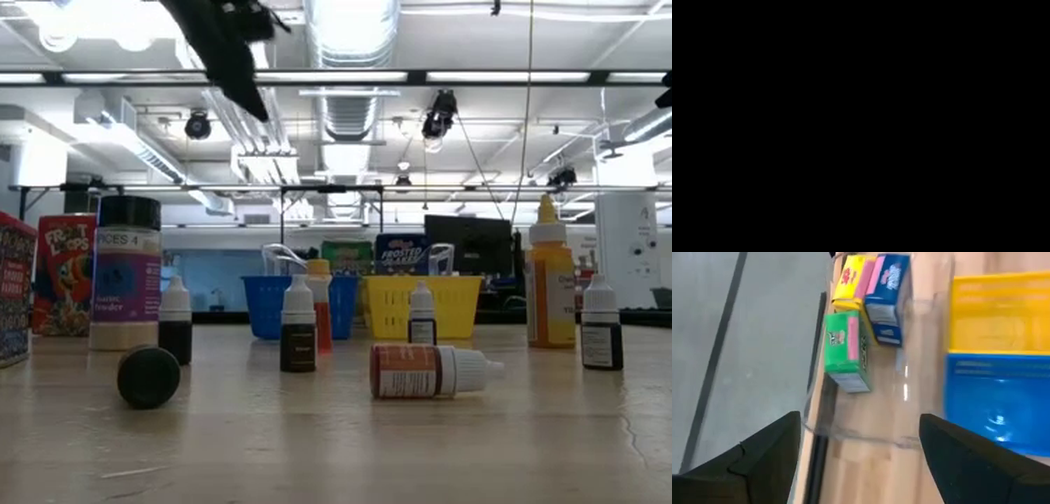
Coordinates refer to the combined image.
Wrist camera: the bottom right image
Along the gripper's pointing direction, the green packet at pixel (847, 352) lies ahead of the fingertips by 0.19 m.
